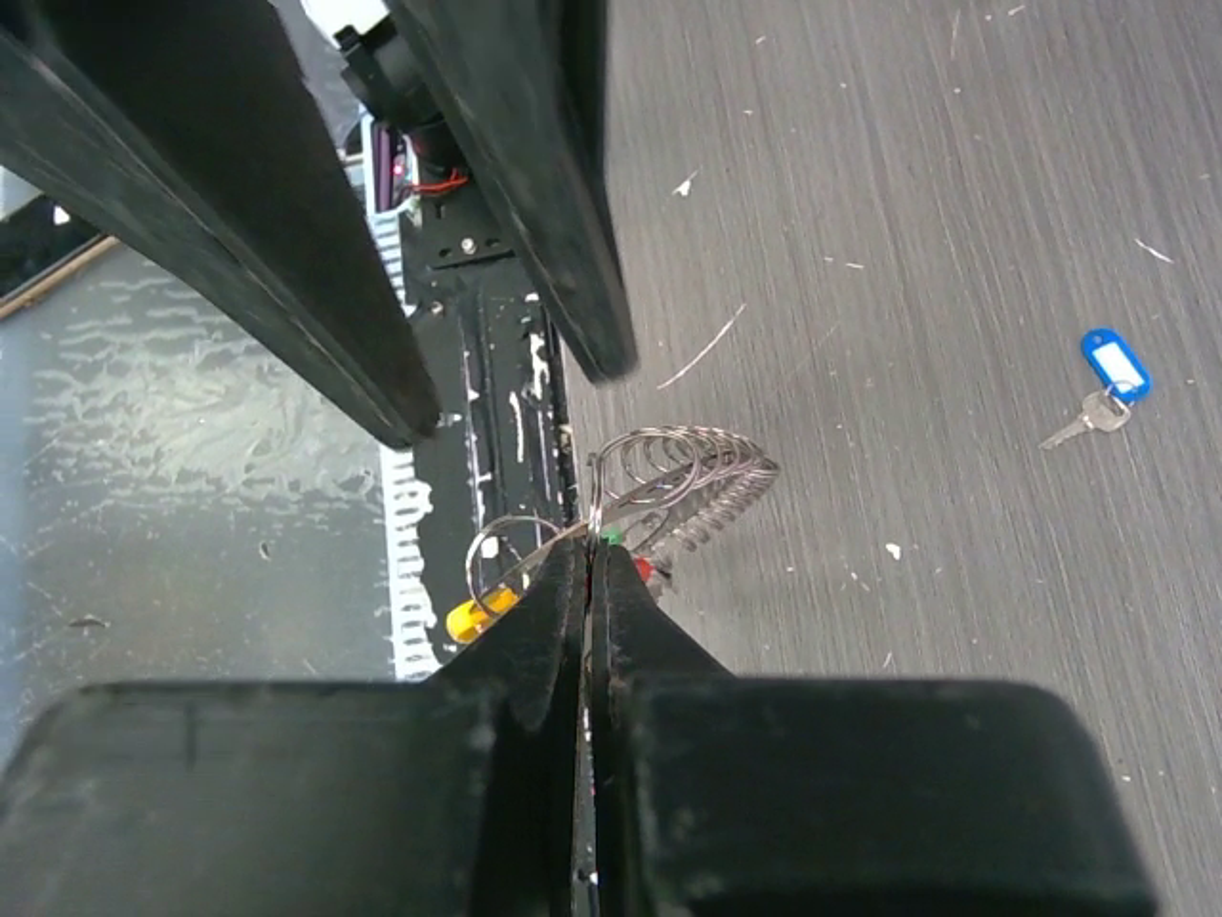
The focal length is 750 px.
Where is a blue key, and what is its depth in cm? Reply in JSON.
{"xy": [1114, 362], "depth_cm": 44.0}
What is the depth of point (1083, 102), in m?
0.474
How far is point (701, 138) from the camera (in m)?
0.522
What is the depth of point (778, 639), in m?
0.458
